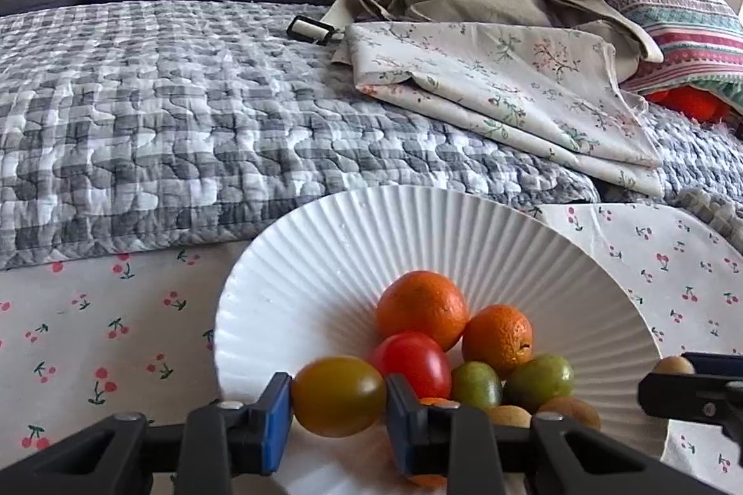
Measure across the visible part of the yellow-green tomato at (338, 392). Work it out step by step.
Actual size ≈ 2.6 cm
Opposite edges: (338, 356), (338, 437)
Apparent size = 437 - 356 = 81 px
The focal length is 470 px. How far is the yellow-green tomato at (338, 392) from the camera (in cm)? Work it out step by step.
Depth = focal length × actual size / apparent size = 470 × 2.6 / 81 = 15.1 cm
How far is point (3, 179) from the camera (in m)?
0.231
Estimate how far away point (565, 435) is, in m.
0.085
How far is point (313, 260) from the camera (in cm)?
23.9
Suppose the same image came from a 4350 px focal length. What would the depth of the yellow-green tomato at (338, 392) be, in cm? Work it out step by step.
Depth = focal length × actual size / apparent size = 4350 × 2.6 / 81 = 139.6 cm
